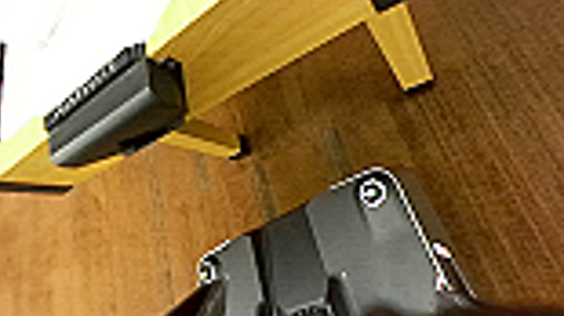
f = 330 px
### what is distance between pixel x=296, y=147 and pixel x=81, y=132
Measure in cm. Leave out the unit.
80.9

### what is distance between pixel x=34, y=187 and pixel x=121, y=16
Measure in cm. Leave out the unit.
45.1

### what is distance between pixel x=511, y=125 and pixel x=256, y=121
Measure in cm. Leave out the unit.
83.5

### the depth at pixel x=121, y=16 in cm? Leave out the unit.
42.4

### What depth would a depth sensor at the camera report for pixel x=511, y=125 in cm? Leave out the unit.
81.2

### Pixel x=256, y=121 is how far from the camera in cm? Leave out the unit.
130.1

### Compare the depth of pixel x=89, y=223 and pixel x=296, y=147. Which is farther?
pixel x=89, y=223

